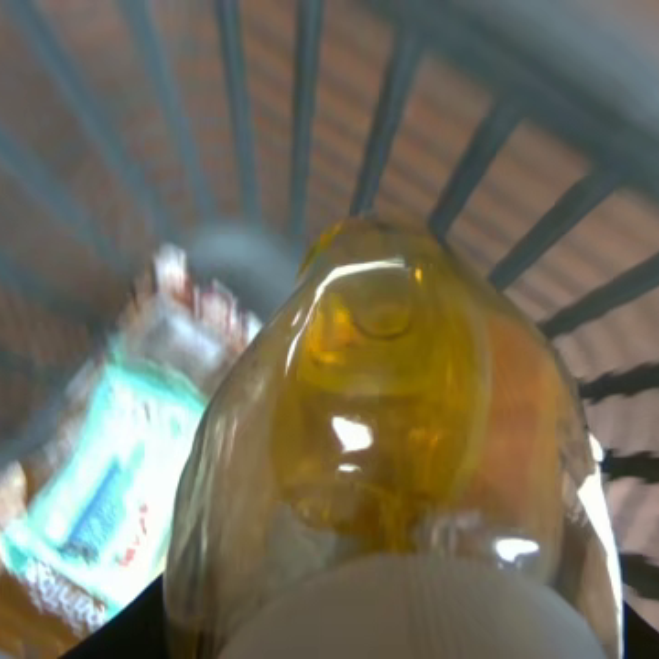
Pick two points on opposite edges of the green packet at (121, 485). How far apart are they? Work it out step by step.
True size ≈ 10.5 cm
Edge pixels: (66, 578), (185, 380)
Size in pixels = √((185 − 66)² + (578 − 380)²) = 231 px
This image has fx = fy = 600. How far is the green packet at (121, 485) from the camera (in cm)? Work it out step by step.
Distance = focal length × true size / size in pixels = 600 × 10.5 / 231 = 27.3 cm
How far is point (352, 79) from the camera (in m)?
0.200
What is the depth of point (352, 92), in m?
0.206
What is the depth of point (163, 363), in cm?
31.2
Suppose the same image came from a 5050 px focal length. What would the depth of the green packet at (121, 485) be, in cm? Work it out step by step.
Distance = focal length × true size / size in pixels = 5050 × 10.5 / 231 = 229.5 cm
